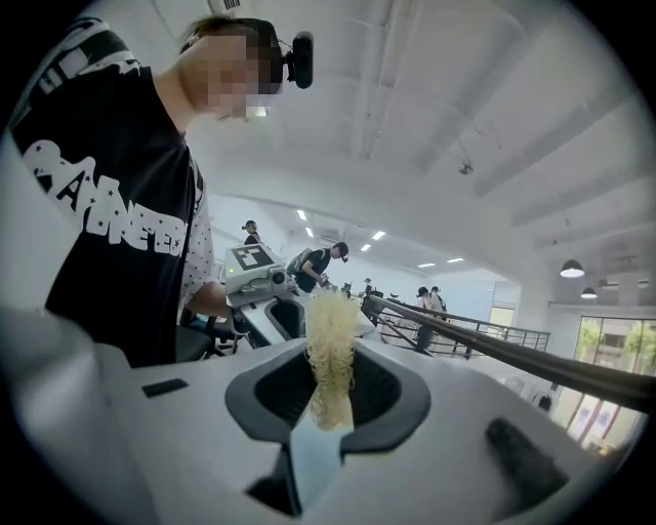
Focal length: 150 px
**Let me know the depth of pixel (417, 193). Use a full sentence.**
Looking through the camera, pixel (417, 193) is about 2.72 meters away.

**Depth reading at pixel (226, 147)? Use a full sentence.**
Seen from the camera, pixel (226, 147) lies at a depth of 2.60 meters.

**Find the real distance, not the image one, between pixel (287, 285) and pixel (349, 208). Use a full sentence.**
Pixel (349, 208) lies at a distance from pixel (287, 285) of about 2.72 meters.

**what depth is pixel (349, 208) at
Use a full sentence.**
Looking through the camera, pixel (349, 208) is about 2.72 meters away.

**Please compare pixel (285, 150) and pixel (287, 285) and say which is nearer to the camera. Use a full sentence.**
Between pixel (285, 150) and pixel (287, 285), the one more in the foreground is pixel (287, 285).

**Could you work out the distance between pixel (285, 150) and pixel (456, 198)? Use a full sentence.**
From pixel (285, 150) to pixel (456, 198) it is 3.80 meters.

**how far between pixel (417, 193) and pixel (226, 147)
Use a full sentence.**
The direct distance between pixel (417, 193) and pixel (226, 147) works out to 4.27 meters.

